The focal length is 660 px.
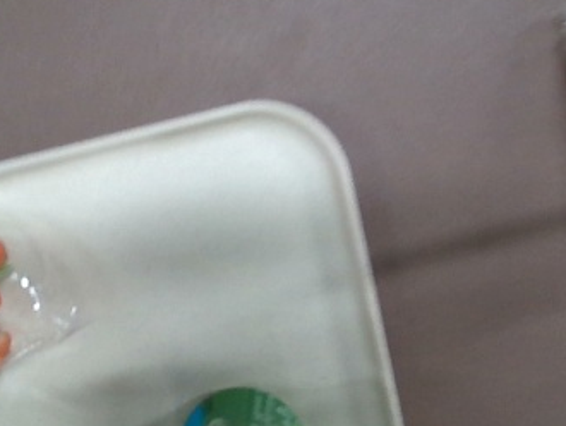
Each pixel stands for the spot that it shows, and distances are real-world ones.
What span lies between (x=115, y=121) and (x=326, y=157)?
0.08 metres

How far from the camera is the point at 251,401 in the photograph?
0.833ft

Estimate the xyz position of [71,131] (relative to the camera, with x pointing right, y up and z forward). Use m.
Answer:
(-0.082, 0.031, 0.254)

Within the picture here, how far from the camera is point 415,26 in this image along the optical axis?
25.4 cm

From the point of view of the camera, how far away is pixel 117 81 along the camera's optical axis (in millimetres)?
253

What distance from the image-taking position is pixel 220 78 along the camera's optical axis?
254 millimetres

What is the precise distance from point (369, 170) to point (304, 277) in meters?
0.05

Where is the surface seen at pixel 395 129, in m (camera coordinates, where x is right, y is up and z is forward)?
(0.043, 0.032, 0.258)

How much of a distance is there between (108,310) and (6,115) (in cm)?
8.5

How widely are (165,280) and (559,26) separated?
17.9cm

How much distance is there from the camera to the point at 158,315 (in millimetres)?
262

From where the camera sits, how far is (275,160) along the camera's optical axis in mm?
256

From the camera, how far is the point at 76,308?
0.26 meters

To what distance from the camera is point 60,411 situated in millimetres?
266

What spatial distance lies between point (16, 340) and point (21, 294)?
0.02 meters

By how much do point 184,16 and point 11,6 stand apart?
65 mm

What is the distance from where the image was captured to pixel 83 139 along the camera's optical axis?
255mm

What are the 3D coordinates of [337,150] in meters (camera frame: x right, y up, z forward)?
(0.020, 0.023, 0.249)
